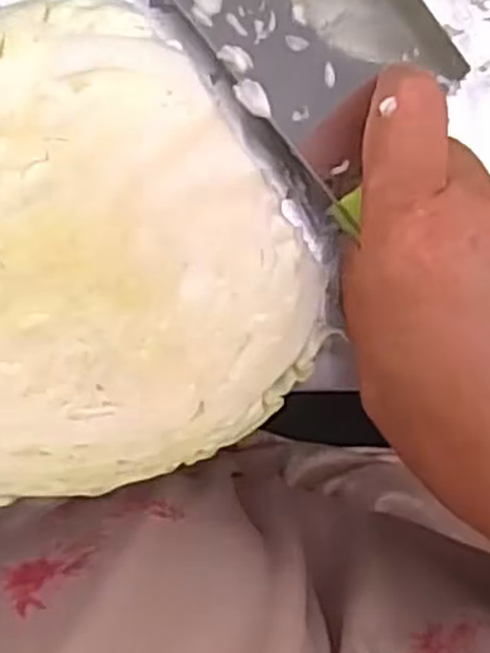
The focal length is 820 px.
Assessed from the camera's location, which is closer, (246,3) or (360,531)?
(246,3)

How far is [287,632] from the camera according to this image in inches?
9.48

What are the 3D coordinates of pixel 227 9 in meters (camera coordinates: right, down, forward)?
(-0.005, -0.089, 0.222)

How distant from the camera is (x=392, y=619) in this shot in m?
0.272

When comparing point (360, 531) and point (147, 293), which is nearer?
point (147, 293)

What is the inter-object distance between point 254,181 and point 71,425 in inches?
3.07

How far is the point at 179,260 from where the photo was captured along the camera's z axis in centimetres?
21.0

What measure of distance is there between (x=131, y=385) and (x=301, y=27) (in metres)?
0.114

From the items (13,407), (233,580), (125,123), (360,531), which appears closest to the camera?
(125,123)

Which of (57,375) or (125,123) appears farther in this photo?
(57,375)

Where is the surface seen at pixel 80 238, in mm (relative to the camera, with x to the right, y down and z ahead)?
(-39, -22, 198)

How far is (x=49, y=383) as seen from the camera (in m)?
0.213

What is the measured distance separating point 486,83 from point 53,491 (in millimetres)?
187

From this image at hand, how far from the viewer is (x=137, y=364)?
0.219 m

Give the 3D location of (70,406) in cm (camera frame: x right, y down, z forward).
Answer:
(-4.4, 1.9, 21.8)

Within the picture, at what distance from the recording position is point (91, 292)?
20.5 cm

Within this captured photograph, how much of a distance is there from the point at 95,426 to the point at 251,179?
0.076m

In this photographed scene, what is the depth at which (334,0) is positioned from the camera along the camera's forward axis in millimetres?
242

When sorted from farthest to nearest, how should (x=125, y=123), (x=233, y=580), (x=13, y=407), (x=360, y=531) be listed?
(x=360, y=531) → (x=233, y=580) → (x=13, y=407) → (x=125, y=123)

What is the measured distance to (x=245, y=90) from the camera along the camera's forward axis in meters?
0.219

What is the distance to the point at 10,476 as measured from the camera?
22.1 cm

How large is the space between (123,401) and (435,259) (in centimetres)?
8.9

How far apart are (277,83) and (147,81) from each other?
0.049 meters
